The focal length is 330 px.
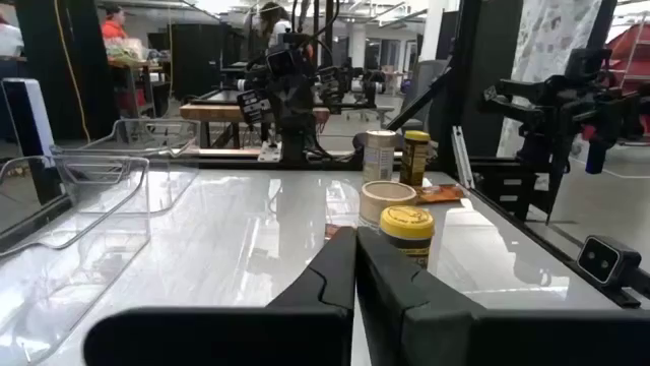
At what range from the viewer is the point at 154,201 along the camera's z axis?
1.854 ft

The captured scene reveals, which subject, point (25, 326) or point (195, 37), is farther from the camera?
point (195, 37)

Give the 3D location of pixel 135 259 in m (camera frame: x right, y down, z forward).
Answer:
(-0.237, 0.091, 0.404)

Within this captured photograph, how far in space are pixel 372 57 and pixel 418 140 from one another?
373.9 centimetres

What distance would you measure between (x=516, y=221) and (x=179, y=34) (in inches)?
177.51

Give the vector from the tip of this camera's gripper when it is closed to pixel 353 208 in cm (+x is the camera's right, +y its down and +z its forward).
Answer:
(3.6, 2.1, 45.8)

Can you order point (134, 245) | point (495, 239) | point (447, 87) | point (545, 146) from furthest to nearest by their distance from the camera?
point (545, 146) → point (447, 87) → point (495, 239) → point (134, 245)

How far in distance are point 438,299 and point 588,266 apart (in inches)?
17.98

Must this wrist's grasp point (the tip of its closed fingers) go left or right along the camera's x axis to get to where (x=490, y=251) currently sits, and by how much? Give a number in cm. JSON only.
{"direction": "right", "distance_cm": 21.5}

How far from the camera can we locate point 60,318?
31.1 cm

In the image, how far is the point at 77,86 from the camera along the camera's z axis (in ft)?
12.366

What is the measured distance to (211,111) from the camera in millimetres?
1726

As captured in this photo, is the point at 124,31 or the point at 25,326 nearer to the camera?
the point at 25,326

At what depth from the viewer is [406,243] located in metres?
0.279

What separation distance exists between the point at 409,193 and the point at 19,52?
5009 mm

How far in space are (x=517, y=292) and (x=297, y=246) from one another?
0.271 m

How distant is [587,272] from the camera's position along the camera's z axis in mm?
397

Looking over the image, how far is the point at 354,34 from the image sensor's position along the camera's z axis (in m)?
3.931

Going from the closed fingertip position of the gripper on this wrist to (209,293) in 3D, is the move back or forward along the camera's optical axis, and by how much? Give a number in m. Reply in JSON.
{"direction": "forward", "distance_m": 0.242}

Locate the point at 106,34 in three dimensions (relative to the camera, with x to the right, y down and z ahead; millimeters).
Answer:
(-2637, -1810, 3880)

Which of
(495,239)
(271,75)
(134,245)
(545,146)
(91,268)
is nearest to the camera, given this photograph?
(91,268)

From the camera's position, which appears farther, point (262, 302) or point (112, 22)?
point (112, 22)

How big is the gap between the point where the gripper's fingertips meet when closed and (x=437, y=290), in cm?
4.7

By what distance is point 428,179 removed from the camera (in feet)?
2.380

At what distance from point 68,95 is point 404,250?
4.759 m

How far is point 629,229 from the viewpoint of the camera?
235.4cm

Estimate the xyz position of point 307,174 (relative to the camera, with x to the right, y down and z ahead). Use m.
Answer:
(-0.044, -0.025, 0.725)
